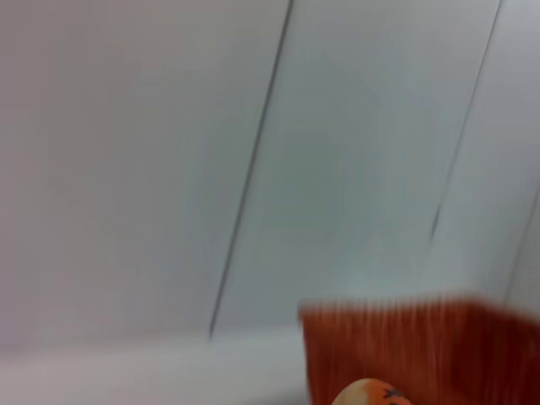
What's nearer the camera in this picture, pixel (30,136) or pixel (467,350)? pixel (30,136)
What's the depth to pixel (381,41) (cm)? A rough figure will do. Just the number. 57
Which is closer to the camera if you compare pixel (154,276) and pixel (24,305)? pixel (24,305)
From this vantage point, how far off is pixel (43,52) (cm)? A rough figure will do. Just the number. 39
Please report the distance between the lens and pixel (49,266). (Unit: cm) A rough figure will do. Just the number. 44
